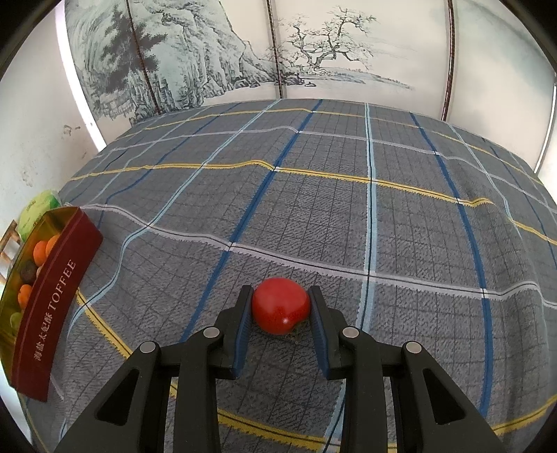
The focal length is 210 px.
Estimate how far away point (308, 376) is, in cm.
9.8
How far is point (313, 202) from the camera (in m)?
0.186
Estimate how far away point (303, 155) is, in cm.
24.3
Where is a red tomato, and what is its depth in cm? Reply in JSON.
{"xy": [280, 310], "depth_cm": 10.0}
